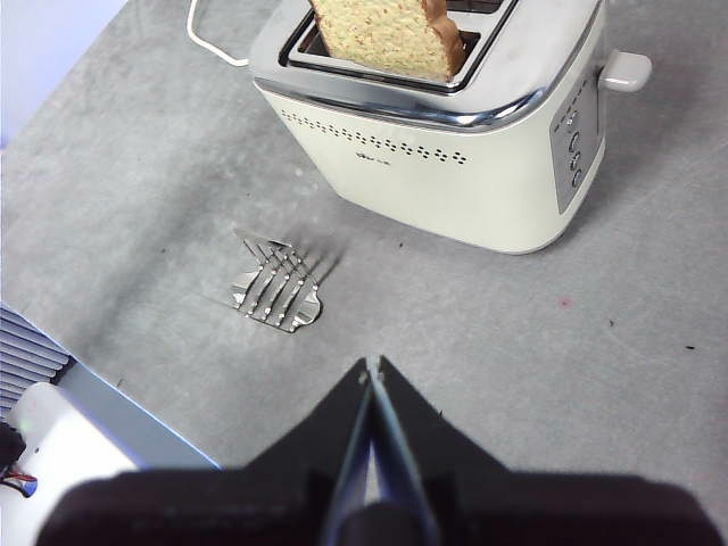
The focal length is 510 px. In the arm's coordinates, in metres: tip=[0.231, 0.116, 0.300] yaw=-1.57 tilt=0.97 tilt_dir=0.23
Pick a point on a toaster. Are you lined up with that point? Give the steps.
Toaster: pixel (484, 158)
Where the gripper would land if it went straight down: (502, 527)
Error right in the image ≈ 0.028 m, after correcting for the viewing angle (in raw pixels, the point is left of the landing spot)
Error up in the image ≈ 0.195 m
Image right, in the arm's axes = (cos(yaw), sin(yaw)) = (cos(-1.57), sin(-1.57)) = (0.001, -1.000)
Image up, in the arm's axes = (-sin(yaw), cos(yaw)) = (1.000, 0.001)
Move = error right × image right + error up × image up = 0.028 × (0.001, -1.000) + 0.195 × (1.000, 0.001) = (0.195, -0.028) m
Goal = tip + move = (0.231, 0.116) + (0.195, -0.028) = (0.426, 0.088) m
Distance to move = √(0.195² + (-0.028)²) = 0.197 m
Lined up (within 0.02 m)? 0.197 ≥ 0.02, so no
